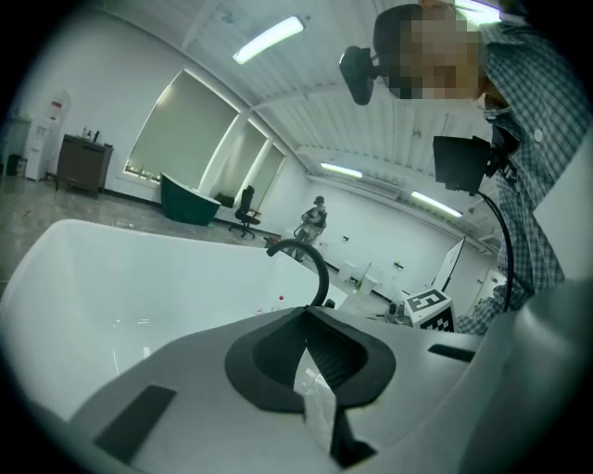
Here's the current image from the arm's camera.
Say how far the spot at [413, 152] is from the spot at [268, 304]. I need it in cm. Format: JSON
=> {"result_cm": 364.9}
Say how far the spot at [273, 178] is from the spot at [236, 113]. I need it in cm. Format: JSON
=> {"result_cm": 230.9}
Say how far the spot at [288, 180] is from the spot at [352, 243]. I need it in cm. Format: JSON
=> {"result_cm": 329.2}
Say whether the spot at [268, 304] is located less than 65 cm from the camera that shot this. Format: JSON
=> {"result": false}
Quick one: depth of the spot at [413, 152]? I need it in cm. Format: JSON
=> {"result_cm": 211.4}
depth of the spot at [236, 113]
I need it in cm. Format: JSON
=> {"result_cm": 274.6}
